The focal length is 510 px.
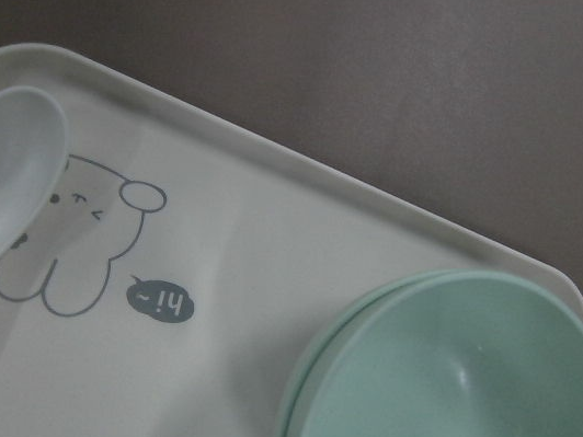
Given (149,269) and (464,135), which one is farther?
(464,135)

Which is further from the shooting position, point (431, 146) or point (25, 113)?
point (431, 146)

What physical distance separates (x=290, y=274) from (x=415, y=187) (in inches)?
3.01

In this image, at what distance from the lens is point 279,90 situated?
23.7cm

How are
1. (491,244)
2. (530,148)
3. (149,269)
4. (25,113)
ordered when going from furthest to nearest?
(530,148) → (491,244) → (149,269) → (25,113)

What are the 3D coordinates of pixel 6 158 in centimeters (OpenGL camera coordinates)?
(-10.8, 2.3, -19.7)

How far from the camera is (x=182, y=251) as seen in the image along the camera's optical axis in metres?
0.222

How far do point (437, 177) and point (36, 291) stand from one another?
0.188m

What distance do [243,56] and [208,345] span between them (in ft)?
0.429

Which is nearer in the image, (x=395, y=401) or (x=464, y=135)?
(x=395, y=401)

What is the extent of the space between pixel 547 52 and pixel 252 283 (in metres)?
0.203

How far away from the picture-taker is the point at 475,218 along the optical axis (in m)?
0.257

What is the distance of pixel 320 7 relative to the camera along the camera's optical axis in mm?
244

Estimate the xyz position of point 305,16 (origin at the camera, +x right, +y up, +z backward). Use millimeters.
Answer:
(7, 96, -242)

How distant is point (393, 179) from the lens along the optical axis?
248 millimetres

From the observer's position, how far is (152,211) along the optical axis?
0.219 m

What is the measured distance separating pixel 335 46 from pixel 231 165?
79 millimetres

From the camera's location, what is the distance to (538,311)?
0.196 m

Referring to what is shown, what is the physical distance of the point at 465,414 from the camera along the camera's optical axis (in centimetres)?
21.3

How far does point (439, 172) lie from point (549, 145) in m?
0.069

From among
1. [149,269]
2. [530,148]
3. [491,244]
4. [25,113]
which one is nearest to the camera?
[25,113]

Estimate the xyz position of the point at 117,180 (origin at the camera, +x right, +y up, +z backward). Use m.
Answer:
(-0.073, 0.016, -0.217)

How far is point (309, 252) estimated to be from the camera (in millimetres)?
234
